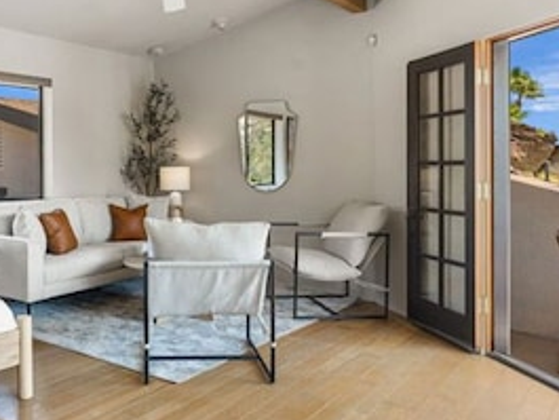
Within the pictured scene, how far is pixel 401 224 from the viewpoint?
201 inches

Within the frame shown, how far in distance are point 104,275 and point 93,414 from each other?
2.30 meters

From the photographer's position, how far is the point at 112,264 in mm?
5035

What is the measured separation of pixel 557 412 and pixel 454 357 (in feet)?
2.68

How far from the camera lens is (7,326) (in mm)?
2767

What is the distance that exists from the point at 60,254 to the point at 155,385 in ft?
6.55

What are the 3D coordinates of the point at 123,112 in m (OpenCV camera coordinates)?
(-1.77, -1.10, 6.18)

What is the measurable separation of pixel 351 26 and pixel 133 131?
2606 millimetres

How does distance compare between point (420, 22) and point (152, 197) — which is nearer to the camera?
point (420, 22)

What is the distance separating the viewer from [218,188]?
627 cm

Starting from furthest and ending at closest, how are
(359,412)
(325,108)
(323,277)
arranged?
(325,108) > (323,277) > (359,412)

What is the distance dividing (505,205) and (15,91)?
14.0ft

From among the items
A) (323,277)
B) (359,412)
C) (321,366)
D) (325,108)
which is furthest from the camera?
(325,108)

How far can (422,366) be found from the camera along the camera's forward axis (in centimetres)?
395

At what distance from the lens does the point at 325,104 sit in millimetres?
5569

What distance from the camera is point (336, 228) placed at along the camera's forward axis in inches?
205

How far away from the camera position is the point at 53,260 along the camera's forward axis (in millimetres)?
4498

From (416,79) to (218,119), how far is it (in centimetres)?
227

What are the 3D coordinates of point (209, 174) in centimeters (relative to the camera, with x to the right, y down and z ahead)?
(-80, -40, 630)

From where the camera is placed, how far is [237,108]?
607 cm

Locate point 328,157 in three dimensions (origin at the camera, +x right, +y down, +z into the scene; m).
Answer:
(0.41, -0.51, 5.62)

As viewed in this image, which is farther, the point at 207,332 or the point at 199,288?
the point at 207,332
